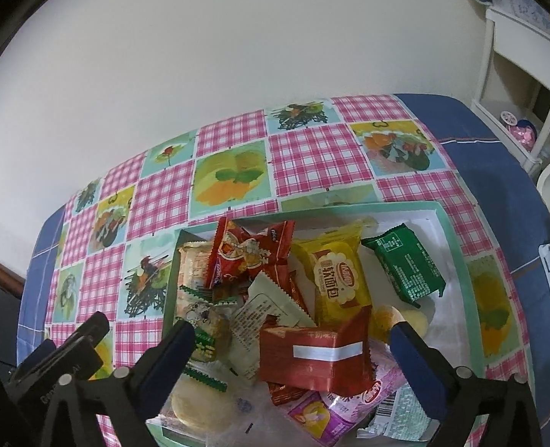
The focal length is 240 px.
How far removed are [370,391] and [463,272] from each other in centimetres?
13.9

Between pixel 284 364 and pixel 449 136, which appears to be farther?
pixel 449 136

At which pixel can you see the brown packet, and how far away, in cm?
(316,354), 12.1 cm

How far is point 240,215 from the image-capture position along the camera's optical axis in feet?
0.942

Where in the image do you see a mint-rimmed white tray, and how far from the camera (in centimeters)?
[458,251], 17.4 centimeters

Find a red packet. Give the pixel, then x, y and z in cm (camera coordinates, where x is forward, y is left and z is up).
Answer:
(248, 255), at (19.5, 2.3, -2.7)

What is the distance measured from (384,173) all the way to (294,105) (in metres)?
0.216

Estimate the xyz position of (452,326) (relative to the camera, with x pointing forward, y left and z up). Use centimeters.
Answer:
(15.7, -16.5, -9.1)

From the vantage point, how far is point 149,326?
0.235 metres

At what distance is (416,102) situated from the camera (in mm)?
351

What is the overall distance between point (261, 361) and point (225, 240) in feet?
0.360

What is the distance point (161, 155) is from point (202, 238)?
235 millimetres

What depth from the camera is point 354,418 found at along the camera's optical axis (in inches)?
4.39

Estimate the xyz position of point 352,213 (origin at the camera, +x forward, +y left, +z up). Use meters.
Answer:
(0.228, -0.077, 0.011)

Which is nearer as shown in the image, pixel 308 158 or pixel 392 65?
pixel 308 158

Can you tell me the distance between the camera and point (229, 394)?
0.153m

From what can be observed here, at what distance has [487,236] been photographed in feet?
0.640

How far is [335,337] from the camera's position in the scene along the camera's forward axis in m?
0.117

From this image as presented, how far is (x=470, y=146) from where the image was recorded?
0.896 feet

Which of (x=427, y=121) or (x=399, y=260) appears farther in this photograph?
(x=427, y=121)
